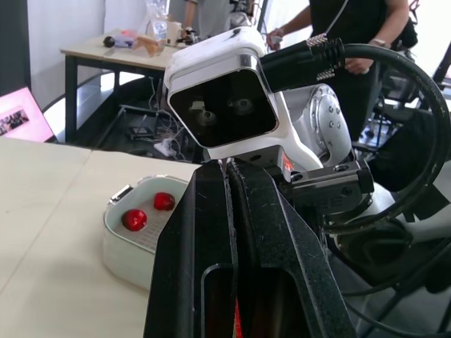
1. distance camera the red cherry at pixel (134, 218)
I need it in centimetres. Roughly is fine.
40 centimetres
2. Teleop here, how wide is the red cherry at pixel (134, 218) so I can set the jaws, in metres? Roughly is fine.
0.03 metres
